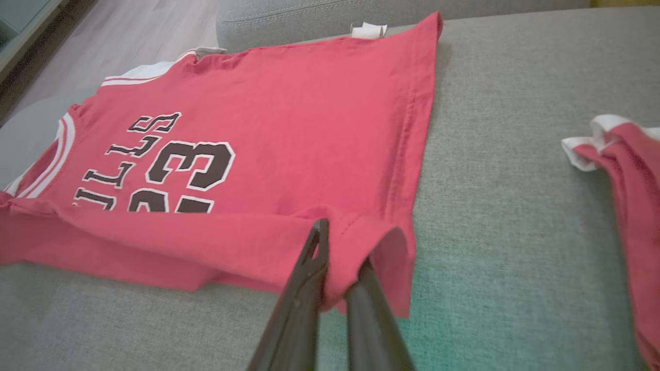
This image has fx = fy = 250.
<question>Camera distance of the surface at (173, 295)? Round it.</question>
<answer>Approx. 16 centimeters</answer>
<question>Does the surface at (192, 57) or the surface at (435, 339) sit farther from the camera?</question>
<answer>The surface at (192, 57)</answer>
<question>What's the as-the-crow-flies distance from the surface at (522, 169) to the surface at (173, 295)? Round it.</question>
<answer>Approx. 22 centimeters</answer>
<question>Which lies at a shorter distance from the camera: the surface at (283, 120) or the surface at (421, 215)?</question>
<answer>The surface at (421, 215)</answer>
